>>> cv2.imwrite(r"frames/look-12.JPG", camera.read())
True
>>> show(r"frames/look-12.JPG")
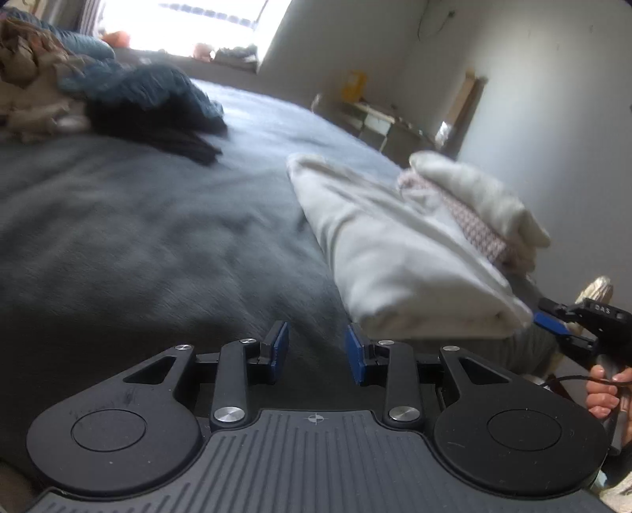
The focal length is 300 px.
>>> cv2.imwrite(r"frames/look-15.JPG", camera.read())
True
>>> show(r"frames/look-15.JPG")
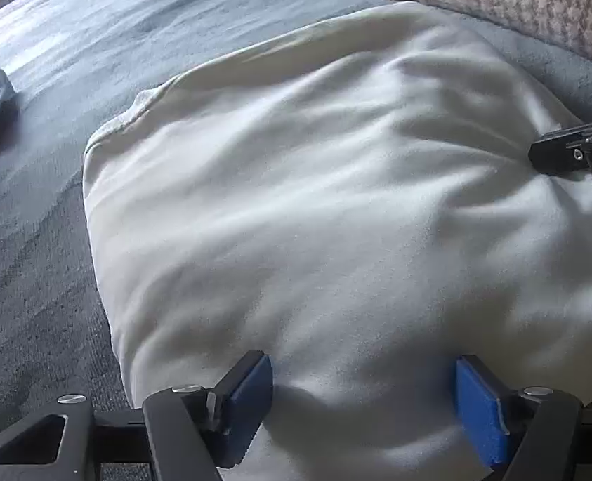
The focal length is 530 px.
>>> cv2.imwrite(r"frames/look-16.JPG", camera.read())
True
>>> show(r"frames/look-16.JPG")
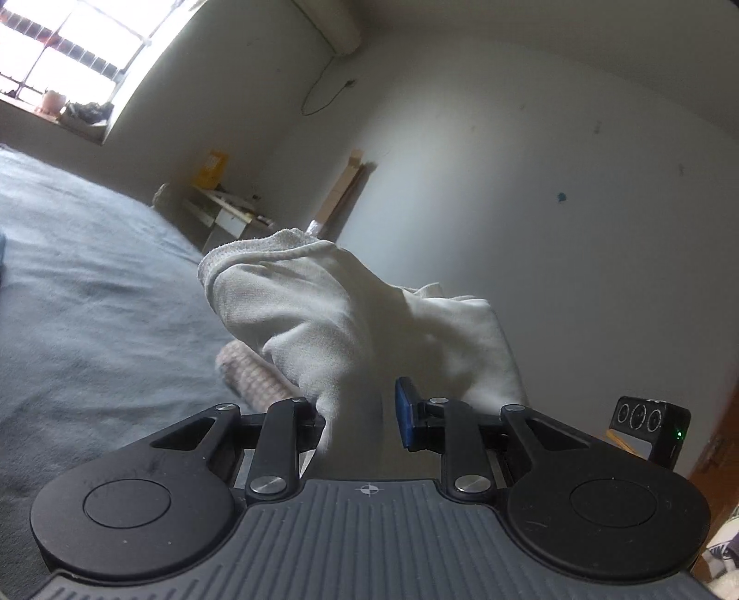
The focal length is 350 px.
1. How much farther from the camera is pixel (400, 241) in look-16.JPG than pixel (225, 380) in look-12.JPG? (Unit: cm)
175.3 centimeters.
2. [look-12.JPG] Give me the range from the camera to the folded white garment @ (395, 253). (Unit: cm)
About 22.2 centimeters.
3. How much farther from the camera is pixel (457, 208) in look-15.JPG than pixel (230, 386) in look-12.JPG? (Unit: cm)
11.4 centimeters.
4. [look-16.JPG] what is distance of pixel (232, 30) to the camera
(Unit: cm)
About 162.1 centimeters.
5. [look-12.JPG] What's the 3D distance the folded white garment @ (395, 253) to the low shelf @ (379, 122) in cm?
About 190.8 centimeters.
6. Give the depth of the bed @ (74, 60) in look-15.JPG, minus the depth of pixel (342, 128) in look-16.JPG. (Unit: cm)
-158.6 centimeters.
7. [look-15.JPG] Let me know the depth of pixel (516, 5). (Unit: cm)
About 32.9 centimeters.
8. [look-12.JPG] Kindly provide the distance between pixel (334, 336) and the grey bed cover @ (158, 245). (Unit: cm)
About 14.2 centimeters.
